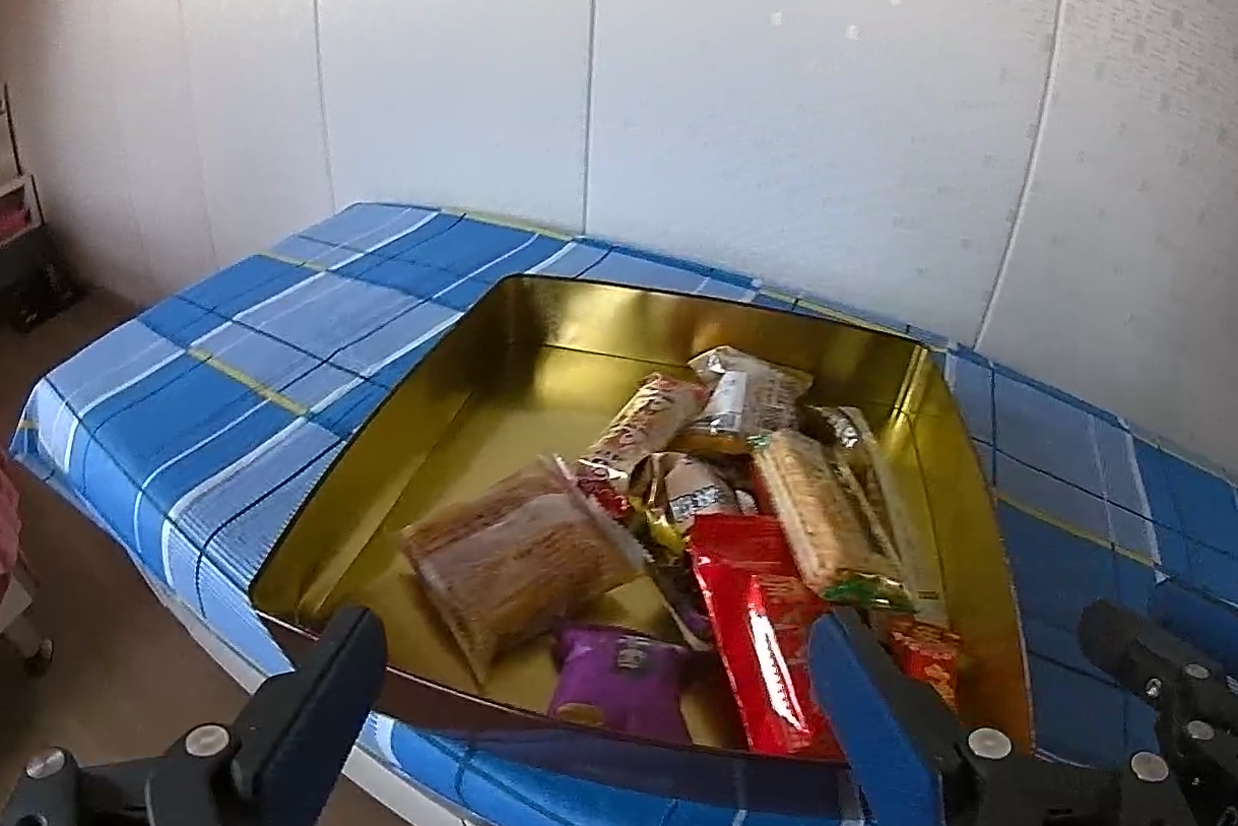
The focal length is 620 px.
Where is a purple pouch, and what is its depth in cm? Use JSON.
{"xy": [616, 681], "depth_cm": 19.4}
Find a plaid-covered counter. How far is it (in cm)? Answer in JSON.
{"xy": [276, 361], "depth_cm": 39.6}
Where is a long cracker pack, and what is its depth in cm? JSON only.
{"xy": [821, 516], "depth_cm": 23.6}
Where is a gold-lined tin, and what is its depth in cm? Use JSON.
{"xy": [419, 430], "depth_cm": 30.9}
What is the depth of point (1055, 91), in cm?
32.0
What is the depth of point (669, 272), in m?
0.512
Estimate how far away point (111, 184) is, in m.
1.056
